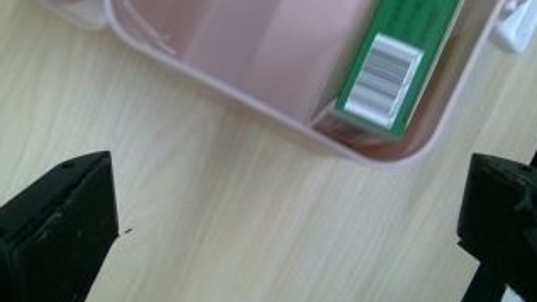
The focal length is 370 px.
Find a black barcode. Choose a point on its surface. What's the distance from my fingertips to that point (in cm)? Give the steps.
Where the fingertips would meet: at (285, 172), depth ≈ 11.4 cm
Black barcode: at (390, 67), depth ≈ 13.8 cm
Forward = object depth − fingertip depth = 13.8 − 11.4 = 2.4 cm
Right of the fingertips ≈ 4.2 cm
Down from the fingertips ≈ -3.8 cm
Total distance = √(forward² + right² + down²) = √(2.4² + 4.2² + (-3.8)²) = 6.2 cm
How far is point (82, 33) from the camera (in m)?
0.29
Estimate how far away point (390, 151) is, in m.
0.16
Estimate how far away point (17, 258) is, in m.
0.06
